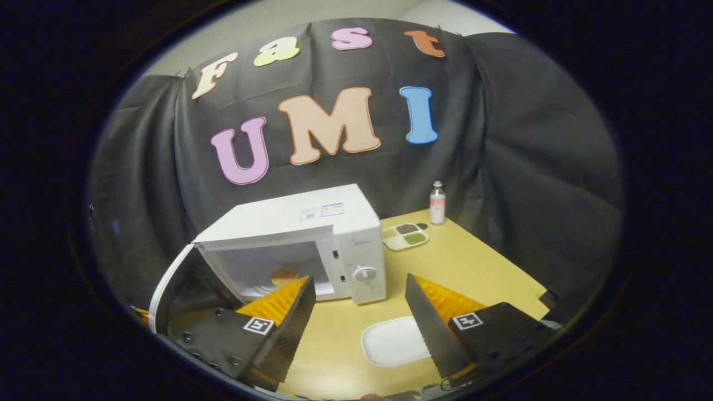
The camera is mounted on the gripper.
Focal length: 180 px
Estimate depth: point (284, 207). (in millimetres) 407 millimetres
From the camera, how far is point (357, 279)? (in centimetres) 31.5 centimetres
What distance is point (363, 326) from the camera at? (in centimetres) 30.5 centimetres
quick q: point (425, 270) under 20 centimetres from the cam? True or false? false
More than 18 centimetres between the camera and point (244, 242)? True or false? true
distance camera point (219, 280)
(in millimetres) 302 millimetres
